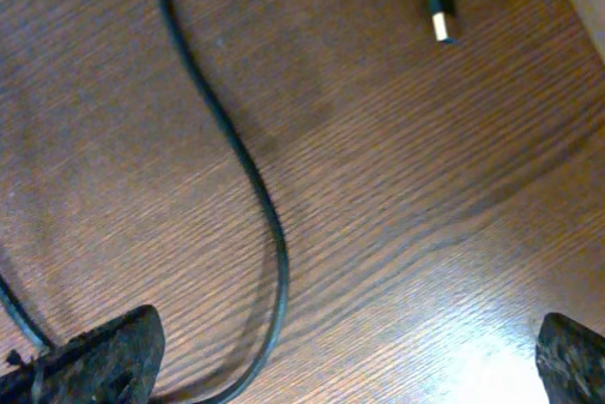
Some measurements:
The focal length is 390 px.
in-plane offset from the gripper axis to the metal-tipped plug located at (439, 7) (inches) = right 1.5; up 2.8
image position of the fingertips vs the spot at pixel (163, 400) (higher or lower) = higher
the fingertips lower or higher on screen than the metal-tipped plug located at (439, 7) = lower
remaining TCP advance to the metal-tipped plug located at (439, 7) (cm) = 12.1
